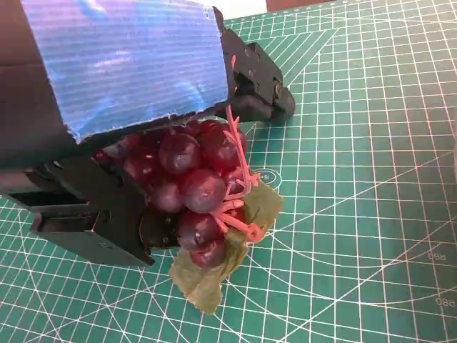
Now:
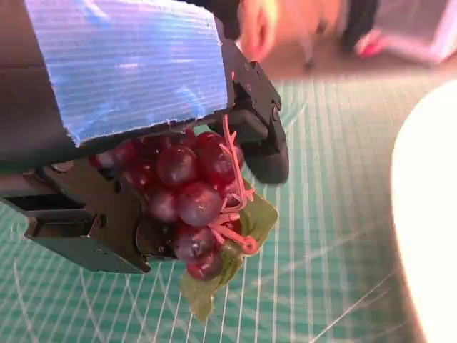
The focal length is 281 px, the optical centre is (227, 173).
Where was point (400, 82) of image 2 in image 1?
out of view
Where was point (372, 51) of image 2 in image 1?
out of view
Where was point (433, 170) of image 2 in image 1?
out of view
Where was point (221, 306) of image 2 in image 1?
hidden
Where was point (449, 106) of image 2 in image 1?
out of view
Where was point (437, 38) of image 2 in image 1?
out of view
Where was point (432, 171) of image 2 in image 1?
out of view
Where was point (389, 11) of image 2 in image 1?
out of view
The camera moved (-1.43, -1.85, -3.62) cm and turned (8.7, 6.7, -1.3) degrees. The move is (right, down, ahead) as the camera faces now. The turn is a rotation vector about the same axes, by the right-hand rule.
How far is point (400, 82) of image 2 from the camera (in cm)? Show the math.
In image 1: out of view, so can't triangulate
Estimated depth ≈ 28.7 cm
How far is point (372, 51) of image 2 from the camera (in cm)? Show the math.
In image 1: out of view, so can't triangulate
Estimated depth ≈ 155.0 cm
